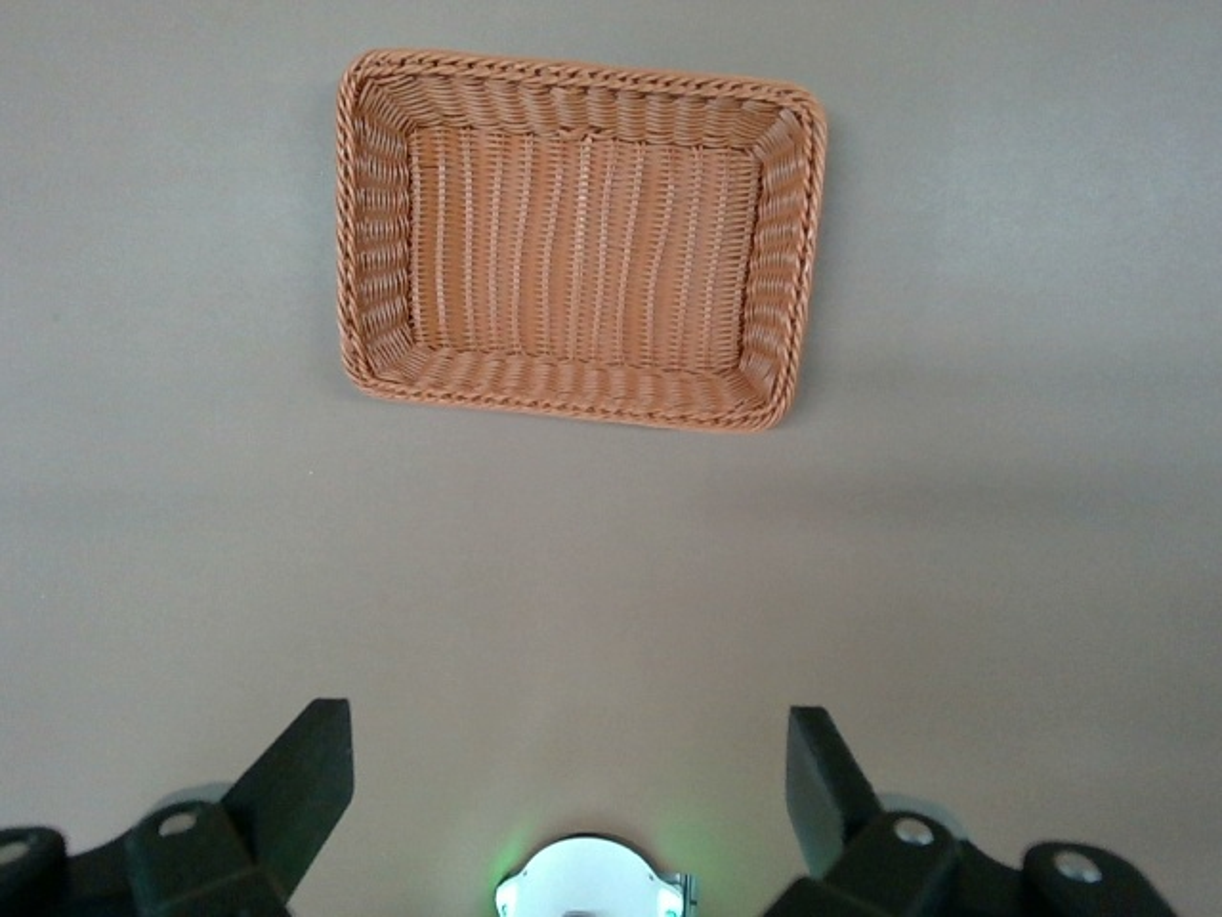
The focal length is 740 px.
I'm about to grab the brown basket @ (579, 239). How wide is it? Answer in m. No need to be exact. Leave out the unit. 0.24
Can u tell how long the brown basket @ (579, 239) is
Answer in m. No need to be exact. Leave out the unit. 0.34
So how far away from us is the brown basket @ (579, 239) in this picture? Answer in m. No need to be exact. Leave out the unit. 0.59
